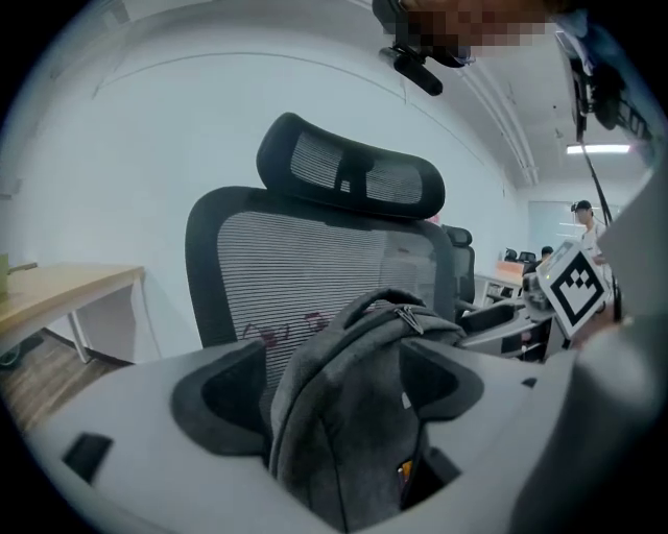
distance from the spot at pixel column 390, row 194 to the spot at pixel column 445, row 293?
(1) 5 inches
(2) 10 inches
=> (2) 10 inches
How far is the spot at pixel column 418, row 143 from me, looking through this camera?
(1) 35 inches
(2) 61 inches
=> (1) 35 inches
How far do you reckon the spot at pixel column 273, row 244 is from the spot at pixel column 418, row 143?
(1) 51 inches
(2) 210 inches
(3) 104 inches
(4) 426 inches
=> (1) 51 inches
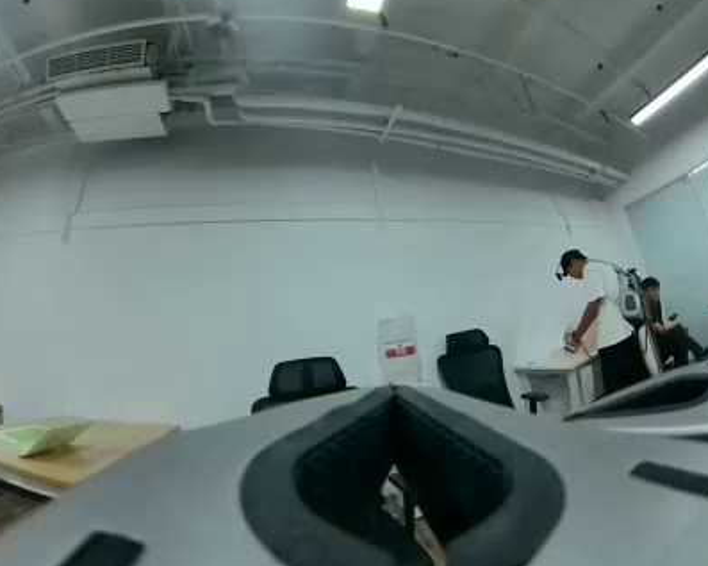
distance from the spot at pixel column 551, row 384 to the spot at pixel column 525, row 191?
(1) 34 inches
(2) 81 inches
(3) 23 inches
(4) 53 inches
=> (2) 81 inches
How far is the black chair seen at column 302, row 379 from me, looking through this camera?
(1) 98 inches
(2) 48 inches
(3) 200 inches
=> (2) 48 inches
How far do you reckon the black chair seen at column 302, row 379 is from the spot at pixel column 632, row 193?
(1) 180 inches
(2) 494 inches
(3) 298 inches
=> (1) 180 inches
